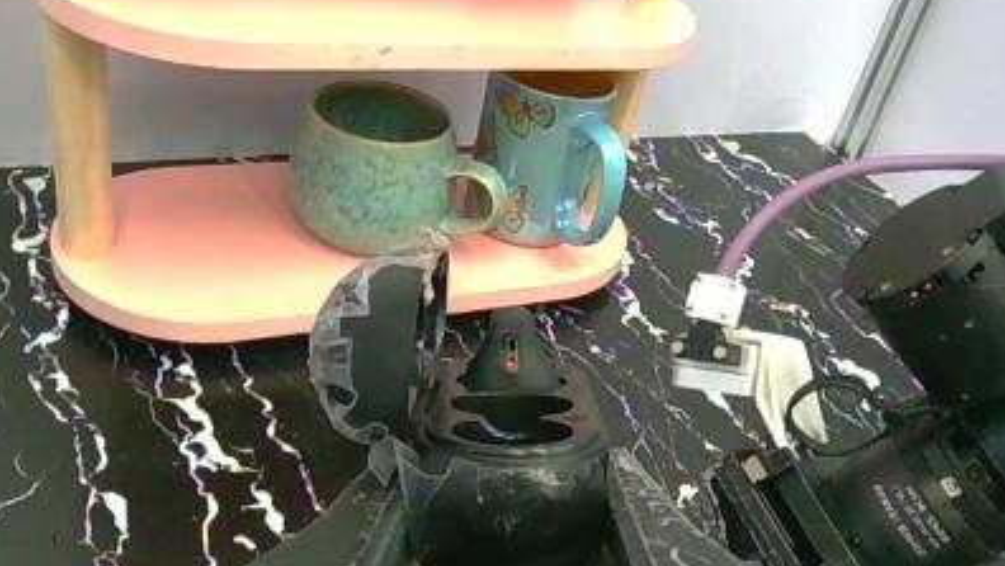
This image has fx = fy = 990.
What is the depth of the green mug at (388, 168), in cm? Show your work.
Real size ≈ 12.5 cm
Edge pixels: (293, 168), (493, 168)
Size in the image = 493 - 293 = 200 px
Depth = focal length * real size / size in the image = 990 * 12.5 / 200 = 61.9 cm
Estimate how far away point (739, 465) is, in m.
0.373
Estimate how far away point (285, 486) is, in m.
0.511
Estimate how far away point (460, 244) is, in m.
0.678
